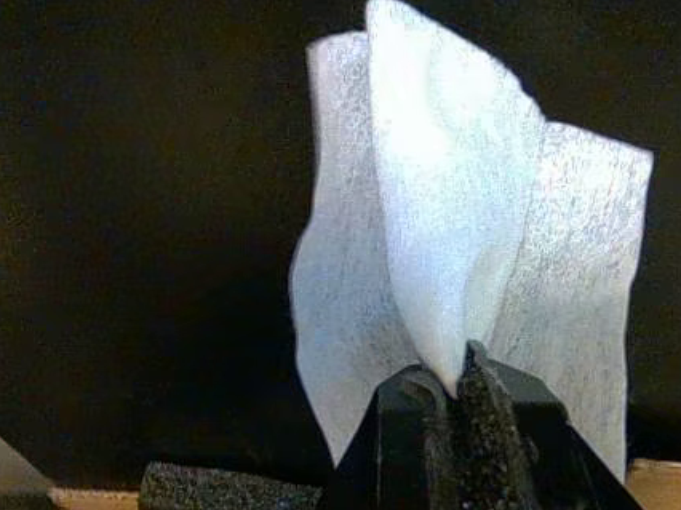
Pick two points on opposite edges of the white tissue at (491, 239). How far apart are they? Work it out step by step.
Physical size ~ 6.7 cm
Opposite edges: (309, 225), (636, 251)
Size in pixels = sqrt((636 - 309)**2 + (251 - 225)**2) = 328 px
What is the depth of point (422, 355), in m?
0.095
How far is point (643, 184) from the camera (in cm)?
13.2
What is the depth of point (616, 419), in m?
0.134
